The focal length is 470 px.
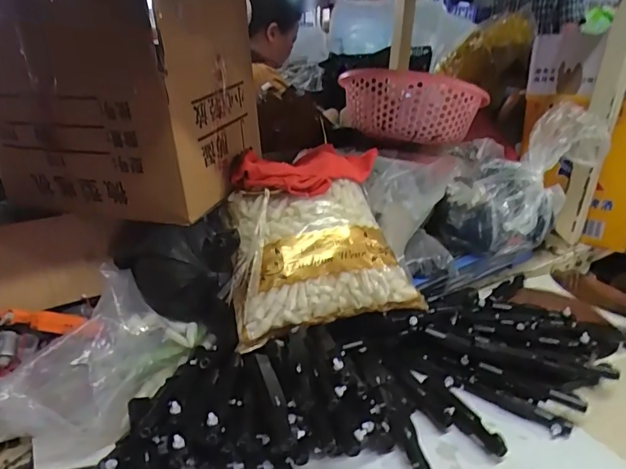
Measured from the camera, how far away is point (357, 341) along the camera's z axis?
61.9 cm

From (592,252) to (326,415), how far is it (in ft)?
2.503

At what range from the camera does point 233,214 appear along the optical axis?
64.4 centimetres

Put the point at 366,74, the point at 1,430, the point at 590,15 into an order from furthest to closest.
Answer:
the point at 590,15 > the point at 366,74 > the point at 1,430

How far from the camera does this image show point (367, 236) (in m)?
0.612

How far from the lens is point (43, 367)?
465 millimetres

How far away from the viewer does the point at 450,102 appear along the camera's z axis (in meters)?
0.840

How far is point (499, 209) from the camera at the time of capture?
72.8cm

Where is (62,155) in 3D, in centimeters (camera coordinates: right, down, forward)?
(-30.2, -9.5, 57.1)

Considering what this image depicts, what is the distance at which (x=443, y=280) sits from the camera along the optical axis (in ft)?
2.368

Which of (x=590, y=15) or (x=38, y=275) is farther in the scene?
(x=590, y=15)

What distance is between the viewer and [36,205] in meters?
0.637

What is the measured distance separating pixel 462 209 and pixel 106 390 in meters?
0.566

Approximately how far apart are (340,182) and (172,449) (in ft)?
1.281

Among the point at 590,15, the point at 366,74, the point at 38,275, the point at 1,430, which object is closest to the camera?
the point at 1,430

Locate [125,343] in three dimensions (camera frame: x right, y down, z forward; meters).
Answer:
(-0.210, 0.122, 0.534)

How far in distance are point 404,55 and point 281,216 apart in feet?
2.981

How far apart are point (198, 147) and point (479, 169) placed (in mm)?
472

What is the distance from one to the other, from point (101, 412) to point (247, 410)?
15.3cm

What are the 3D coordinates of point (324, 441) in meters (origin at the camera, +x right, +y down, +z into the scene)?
(0.011, 0.199, 0.456)

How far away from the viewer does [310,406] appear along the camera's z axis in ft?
1.494

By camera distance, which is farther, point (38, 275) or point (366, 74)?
point (366, 74)

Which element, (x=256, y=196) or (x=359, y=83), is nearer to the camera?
(x=256, y=196)
